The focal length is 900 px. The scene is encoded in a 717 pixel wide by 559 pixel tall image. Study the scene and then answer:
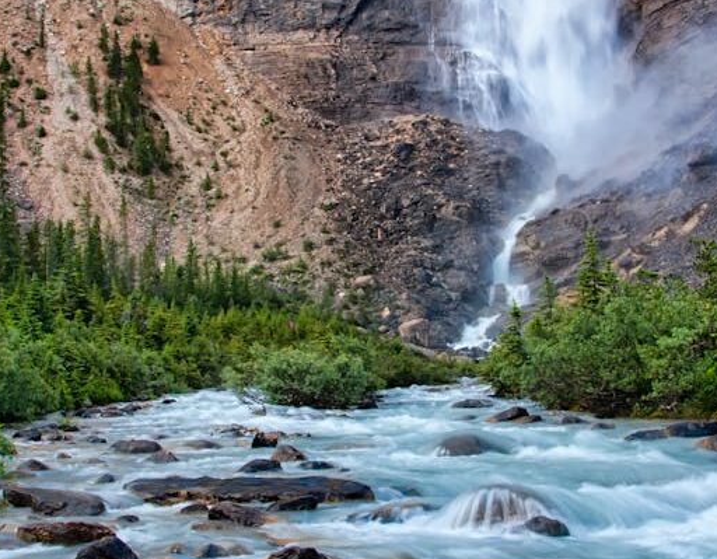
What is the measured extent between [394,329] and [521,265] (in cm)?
1283

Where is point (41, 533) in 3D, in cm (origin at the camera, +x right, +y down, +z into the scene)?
(-367, 294, 1043)

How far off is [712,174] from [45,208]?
51.1m

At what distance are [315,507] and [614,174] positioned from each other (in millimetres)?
65433

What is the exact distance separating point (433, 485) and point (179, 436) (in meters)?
10.0

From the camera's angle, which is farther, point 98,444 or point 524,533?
point 98,444

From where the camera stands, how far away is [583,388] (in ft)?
87.1

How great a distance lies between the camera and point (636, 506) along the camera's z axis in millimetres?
12818

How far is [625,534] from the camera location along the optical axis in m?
11.7

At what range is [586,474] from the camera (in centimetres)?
1521

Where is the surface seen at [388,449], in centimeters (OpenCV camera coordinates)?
(67, 375, 1988)

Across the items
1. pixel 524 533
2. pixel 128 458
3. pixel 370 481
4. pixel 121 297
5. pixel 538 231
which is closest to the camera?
pixel 524 533

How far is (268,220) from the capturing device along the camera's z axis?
77.0 meters

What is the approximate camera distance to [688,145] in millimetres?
66462

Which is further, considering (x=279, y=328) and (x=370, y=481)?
(x=279, y=328)

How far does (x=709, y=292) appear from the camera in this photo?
108 feet

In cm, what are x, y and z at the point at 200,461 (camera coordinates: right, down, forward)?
(-315, 364, 1796)

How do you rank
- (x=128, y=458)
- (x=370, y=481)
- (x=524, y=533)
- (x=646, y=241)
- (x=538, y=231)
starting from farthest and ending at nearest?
(x=538, y=231) > (x=646, y=241) > (x=128, y=458) > (x=370, y=481) > (x=524, y=533)

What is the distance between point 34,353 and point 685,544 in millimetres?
23296

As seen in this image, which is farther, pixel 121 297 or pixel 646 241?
pixel 646 241

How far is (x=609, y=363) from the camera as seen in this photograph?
25245 mm

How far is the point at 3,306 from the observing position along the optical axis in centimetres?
3448

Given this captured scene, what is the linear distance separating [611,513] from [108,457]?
10223 mm
